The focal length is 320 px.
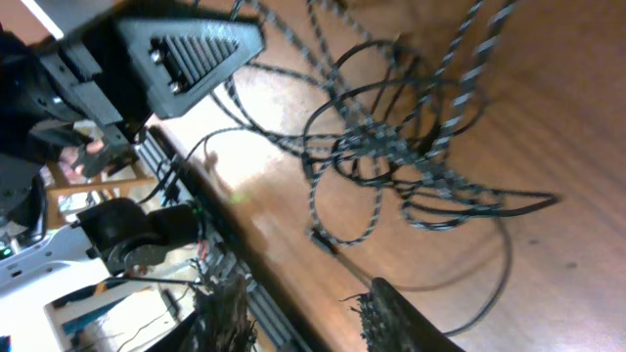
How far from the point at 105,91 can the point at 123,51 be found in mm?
27

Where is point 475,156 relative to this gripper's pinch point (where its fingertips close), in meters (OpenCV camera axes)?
(0.143, -0.050, 0.177)

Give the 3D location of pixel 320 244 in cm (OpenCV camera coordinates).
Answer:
(1.2, 8.4, 38.4)

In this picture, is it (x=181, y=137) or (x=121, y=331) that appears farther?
(x=121, y=331)

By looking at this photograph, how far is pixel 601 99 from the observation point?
220 millimetres

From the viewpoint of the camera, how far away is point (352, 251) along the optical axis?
36.1 centimetres

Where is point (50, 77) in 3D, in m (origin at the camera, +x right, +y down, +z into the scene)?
(-0.164, -0.062, 0.199)

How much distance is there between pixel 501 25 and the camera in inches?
9.59

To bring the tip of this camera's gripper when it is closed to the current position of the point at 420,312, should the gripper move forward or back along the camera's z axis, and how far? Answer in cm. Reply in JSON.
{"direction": "back", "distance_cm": 2.6}

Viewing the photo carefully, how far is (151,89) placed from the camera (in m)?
0.203

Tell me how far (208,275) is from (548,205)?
432 mm

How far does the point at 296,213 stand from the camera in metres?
0.403

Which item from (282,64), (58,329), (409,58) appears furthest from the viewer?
(58,329)

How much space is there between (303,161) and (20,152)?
0.247 m

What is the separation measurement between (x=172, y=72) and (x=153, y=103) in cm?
2.7

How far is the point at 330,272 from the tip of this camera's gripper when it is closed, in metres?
0.303

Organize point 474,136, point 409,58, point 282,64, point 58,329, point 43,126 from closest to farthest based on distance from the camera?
point 43,126 → point 474,136 → point 409,58 → point 282,64 → point 58,329

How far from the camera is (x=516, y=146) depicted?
25.3 centimetres

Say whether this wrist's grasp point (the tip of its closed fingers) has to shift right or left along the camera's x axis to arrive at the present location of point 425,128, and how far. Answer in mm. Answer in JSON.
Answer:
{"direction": "right", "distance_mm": 107}

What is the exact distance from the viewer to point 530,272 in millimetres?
260

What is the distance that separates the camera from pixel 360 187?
0.342 metres

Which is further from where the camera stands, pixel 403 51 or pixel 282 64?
pixel 282 64

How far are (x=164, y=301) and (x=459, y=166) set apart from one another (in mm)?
2468

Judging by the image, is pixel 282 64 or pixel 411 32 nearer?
pixel 411 32

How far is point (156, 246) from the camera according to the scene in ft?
1.279

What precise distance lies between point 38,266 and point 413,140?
0.401 meters

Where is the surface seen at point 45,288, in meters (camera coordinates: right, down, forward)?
(-0.278, 0.120, 0.330)
